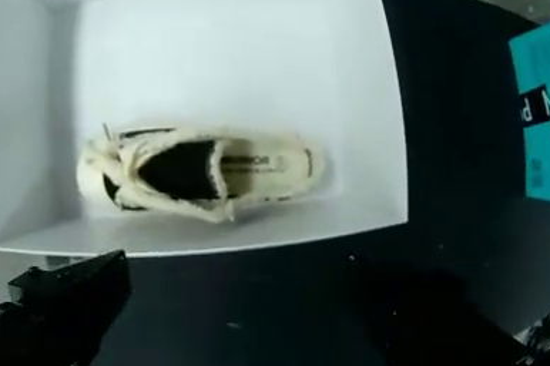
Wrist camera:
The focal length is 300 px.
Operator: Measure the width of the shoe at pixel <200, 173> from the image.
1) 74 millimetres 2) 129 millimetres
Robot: 1
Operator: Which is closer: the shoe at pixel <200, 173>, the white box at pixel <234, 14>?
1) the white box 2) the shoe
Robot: 2
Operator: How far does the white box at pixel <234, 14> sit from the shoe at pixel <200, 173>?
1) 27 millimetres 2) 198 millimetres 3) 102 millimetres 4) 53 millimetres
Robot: 2
